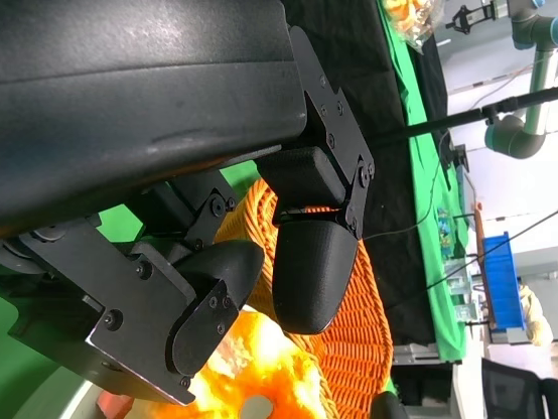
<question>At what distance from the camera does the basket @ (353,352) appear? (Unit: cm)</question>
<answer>around 51.0 cm</answer>
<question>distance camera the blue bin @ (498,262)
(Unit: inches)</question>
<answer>around 42.1 in</answer>
